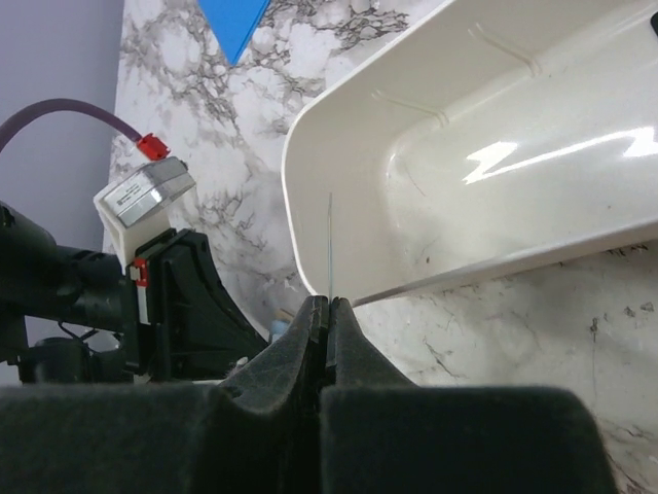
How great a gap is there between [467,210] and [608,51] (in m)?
0.097

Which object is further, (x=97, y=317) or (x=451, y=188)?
(x=97, y=317)

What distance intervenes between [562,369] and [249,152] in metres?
0.308

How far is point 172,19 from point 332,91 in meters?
0.417

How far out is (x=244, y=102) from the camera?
0.415 meters

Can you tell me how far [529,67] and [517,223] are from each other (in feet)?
0.253

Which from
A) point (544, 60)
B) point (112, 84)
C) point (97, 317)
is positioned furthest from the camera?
point (112, 84)

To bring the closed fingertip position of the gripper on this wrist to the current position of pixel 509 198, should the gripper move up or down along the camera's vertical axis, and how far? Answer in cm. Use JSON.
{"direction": "up", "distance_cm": 4.5}

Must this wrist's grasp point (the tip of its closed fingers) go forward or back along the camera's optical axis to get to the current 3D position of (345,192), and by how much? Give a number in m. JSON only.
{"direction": "forward", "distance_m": 0.112}

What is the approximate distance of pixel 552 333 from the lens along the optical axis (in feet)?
0.696

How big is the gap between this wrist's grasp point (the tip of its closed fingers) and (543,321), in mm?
126

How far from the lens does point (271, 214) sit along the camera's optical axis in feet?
1.263

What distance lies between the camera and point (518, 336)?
0.225 m

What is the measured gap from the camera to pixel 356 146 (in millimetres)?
261

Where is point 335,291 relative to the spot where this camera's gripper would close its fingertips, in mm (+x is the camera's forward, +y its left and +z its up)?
(80, -3, -3)

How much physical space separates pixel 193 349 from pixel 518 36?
0.279 metres

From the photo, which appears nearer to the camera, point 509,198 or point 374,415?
point 374,415

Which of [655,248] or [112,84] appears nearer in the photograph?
[655,248]

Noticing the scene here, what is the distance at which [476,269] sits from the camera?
0.161 metres

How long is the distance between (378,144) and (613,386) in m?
0.179

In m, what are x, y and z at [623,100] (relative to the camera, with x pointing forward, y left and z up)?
(0.186, -0.127, 0.063)

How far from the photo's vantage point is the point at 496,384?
23.4 centimetres

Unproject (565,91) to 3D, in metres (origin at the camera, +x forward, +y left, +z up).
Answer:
(0.205, -0.112, 0.073)

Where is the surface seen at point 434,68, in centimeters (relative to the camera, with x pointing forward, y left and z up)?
(20.3, -4.8, 8.2)

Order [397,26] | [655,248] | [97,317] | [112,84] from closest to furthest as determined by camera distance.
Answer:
[655,248]
[397,26]
[97,317]
[112,84]

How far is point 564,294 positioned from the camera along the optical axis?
8.17 inches

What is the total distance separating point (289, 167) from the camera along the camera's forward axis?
0.782 ft
